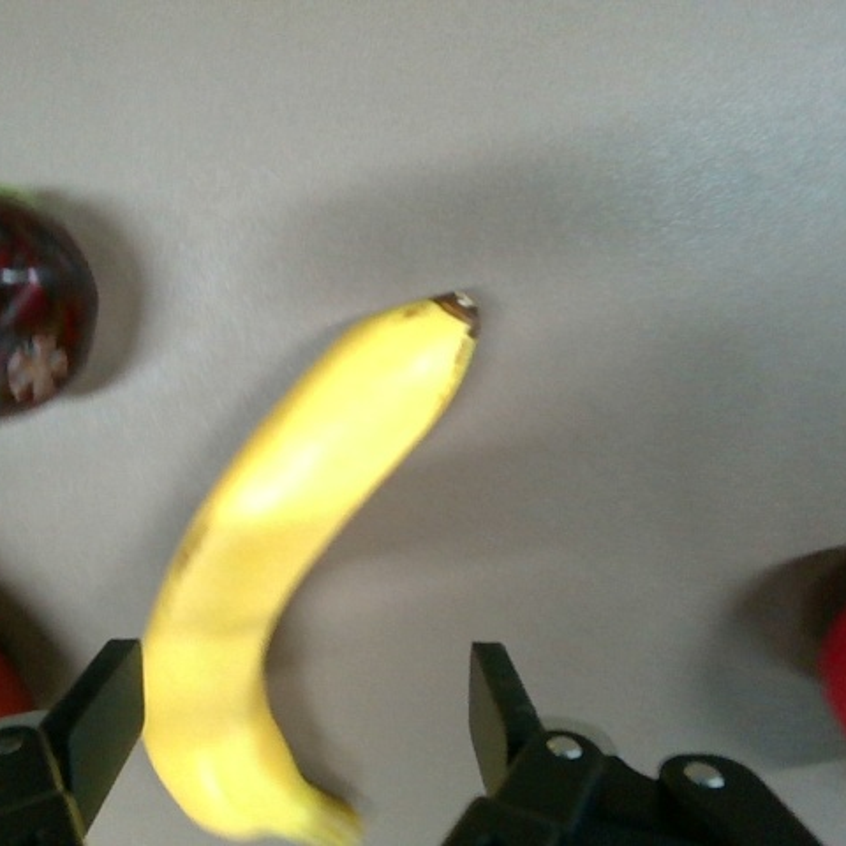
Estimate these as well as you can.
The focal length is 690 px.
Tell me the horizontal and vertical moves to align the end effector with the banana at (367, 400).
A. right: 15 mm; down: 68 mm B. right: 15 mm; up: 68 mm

B. right: 15 mm; up: 68 mm

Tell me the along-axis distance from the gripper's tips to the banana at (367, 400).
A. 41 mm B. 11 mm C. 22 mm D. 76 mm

C. 22 mm

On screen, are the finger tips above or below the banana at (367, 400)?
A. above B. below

B. below

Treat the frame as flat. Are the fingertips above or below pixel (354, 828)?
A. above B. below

A. above

